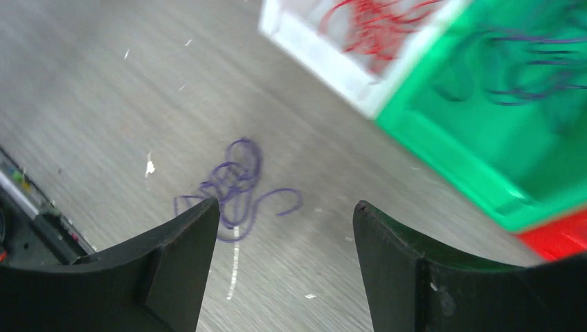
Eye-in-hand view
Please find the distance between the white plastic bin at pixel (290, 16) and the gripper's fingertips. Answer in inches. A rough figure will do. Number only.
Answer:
6
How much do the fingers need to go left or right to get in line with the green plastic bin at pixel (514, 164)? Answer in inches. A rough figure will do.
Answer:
7 right
